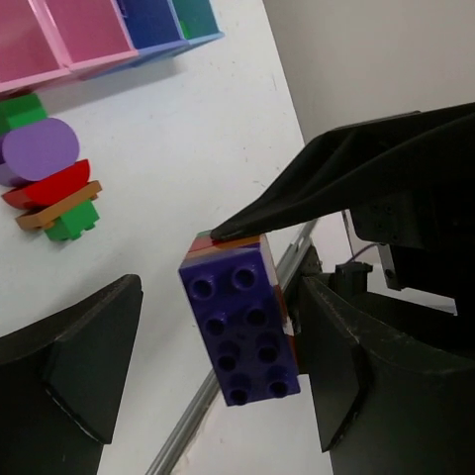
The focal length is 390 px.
Measure the sideways offset of the purple brick at x=230, y=289 from the jaws.
=> 0.2 inches to the right.
Tell me how much farther the gripper must advance to line up with the small green brick at x=16, y=113.
=> 6.3 inches.
how far is the smaller green brick at x=79, y=220 off the gripper centerline, left or right?
=> 4.6 inches to the left.
How far should the end effector advance along its axis to be level with the smaller green brick at x=79, y=220?
=> 5.0 inches.
To get my fingers lined up with the small green brick at x=16, y=113, which way and how far do I move sideways?
=> 5.8 inches to the left.
